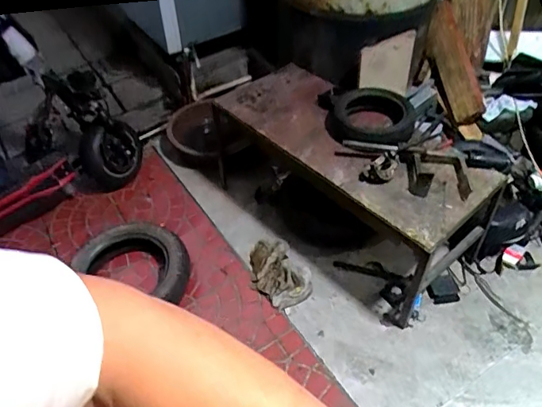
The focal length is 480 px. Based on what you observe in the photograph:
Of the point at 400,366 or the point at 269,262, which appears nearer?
the point at 400,366

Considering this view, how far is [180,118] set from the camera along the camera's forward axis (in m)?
1.981

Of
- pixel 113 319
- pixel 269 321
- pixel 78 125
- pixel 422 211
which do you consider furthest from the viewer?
pixel 78 125

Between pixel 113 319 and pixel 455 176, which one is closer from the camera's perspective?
pixel 113 319

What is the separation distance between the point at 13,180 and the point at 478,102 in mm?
1638

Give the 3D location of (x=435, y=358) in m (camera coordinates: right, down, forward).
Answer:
(0.443, 0.418, 1.287)

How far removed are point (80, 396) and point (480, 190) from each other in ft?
3.780

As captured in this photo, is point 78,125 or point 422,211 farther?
point 78,125

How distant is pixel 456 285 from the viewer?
4.650ft

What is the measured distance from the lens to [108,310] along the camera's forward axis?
27.0 centimetres

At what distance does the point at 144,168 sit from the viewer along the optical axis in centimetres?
175.1

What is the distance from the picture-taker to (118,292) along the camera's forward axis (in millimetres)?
282

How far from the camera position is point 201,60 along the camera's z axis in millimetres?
2140

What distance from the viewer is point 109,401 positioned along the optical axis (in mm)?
254

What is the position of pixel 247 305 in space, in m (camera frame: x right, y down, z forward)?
(-0.070, 0.312, 1.461)

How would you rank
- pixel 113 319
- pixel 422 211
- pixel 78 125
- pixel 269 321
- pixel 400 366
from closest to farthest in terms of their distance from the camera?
pixel 113 319
pixel 422 211
pixel 400 366
pixel 269 321
pixel 78 125

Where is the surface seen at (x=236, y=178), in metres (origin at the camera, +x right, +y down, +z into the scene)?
(-0.124, -0.091, 1.736)

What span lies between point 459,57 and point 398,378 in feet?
3.981

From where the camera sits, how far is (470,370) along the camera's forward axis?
126.4 cm

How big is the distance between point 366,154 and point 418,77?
27.04 inches

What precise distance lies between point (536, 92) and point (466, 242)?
74.5cm

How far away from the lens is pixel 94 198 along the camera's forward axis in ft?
5.893

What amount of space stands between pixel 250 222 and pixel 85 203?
64.6 centimetres
